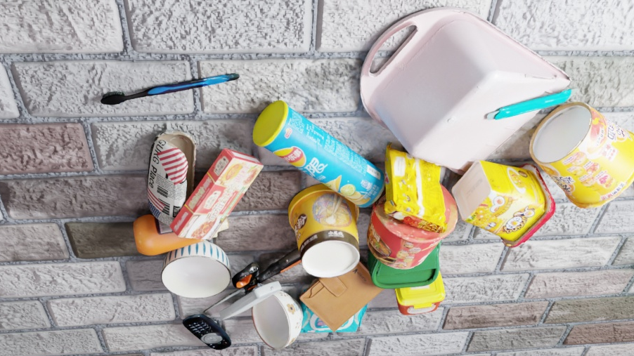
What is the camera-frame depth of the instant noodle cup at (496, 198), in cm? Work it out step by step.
Edge pixels: (456, 203), (555, 203)
Real span across the line of sight ≈ 15.7 cm
Span in the image = 555 - 456 = 99 px
Focal length ≈ 640 px
Distance = focal length × real span / span in the image = 640 × 15.7 / 99 = 101.5 cm
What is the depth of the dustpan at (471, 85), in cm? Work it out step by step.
Edge pixels: (393, 23), (509, 138)
Real span across the line of sight ≈ 23.5 cm
Span in the image = √((509 - 393)² + (138 - 23)²) = 163 px
Distance = focal length × real span / span in the image = 640 × 23.5 / 163 = 92.3 cm
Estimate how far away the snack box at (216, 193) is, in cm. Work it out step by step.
Edge pixels: (245, 154), (186, 238)
Real span across the line of sight ≈ 15.4 cm
Span in the image = √((245 - 186)² + (238 - 154)²) = 103 px
Distance = focal length × real span / span in the image = 640 × 15.4 / 103 = 95.7 cm
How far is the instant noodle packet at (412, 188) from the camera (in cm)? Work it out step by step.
Edge pixels: (388, 144), (444, 231)
Real span across the line of sight ≈ 15.7 cm
Span in the image = √((444 - 388)² + (231 - 144)²) = 103 px
Distance = focal length × real span / span in the image = 640 × 15.7 / 103 = 97.6 cm
